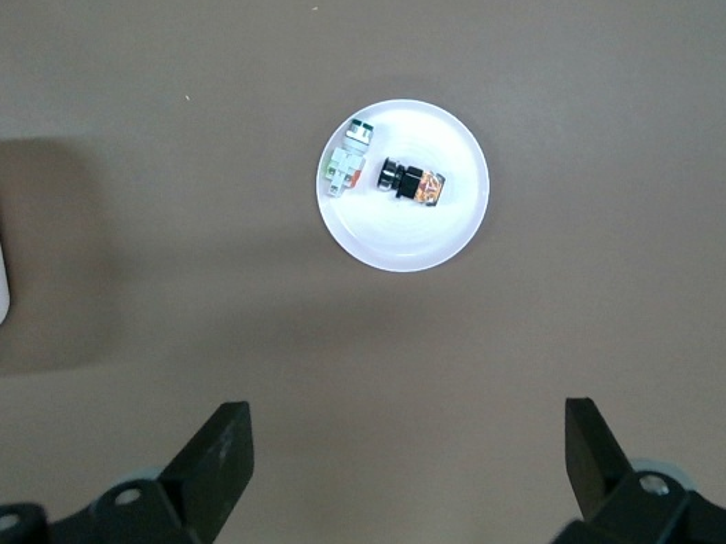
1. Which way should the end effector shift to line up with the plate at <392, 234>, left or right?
Left
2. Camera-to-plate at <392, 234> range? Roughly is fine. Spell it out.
Fifty-nine centimetres
